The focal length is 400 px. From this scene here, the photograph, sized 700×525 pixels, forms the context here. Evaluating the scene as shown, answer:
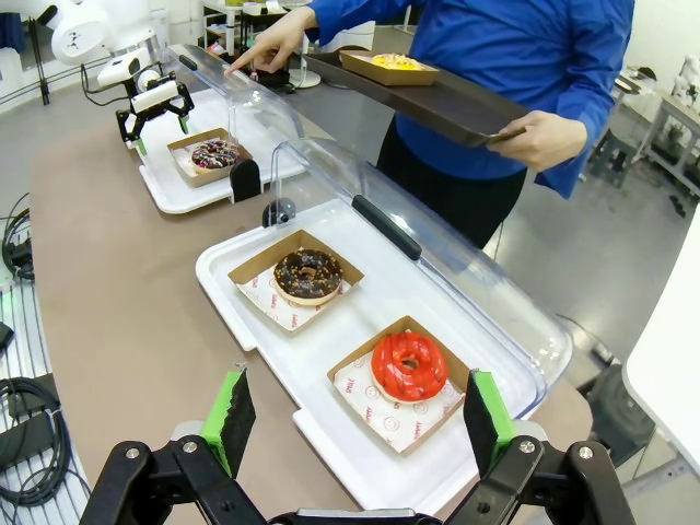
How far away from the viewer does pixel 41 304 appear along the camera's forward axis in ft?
1.562

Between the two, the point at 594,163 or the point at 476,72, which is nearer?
the point at 476,72

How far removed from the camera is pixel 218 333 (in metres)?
0.496

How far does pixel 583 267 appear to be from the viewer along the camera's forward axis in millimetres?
2110

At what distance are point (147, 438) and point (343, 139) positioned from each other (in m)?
2.486

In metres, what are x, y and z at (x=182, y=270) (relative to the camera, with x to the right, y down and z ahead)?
(-0.252, 0.000, 0.555)

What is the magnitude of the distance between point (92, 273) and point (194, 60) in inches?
17.10

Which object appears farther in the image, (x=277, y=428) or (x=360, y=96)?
(x=360, y=96)

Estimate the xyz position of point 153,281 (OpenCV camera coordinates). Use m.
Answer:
(-0.291, 0.017, 0.535)

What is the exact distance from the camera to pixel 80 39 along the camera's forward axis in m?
0.447

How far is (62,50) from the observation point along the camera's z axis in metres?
0.442

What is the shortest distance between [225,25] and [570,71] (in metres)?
3.157

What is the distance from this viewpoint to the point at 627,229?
97.61 inches

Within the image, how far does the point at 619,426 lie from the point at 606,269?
146.1 centimetres

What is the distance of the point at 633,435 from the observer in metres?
0.948

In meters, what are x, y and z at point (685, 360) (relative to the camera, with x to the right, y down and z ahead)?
(0.659, 0.177, 0.563)

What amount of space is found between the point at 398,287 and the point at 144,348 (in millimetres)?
367

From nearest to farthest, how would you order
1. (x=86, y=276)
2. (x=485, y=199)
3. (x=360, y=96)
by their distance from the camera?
(x=86, y=276) → (x=485, y=199) → (x=360, y=96)

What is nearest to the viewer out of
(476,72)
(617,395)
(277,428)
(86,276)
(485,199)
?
(277,428)

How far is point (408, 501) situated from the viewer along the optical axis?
0.367 m

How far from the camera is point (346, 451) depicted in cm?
40.5

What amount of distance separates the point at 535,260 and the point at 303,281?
6.278 ft
